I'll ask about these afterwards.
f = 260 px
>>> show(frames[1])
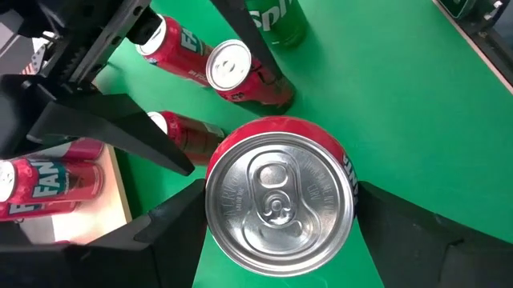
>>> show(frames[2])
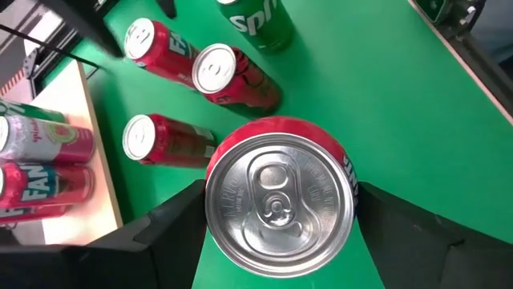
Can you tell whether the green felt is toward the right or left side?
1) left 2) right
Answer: 2)
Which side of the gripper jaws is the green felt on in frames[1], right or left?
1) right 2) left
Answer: 1)
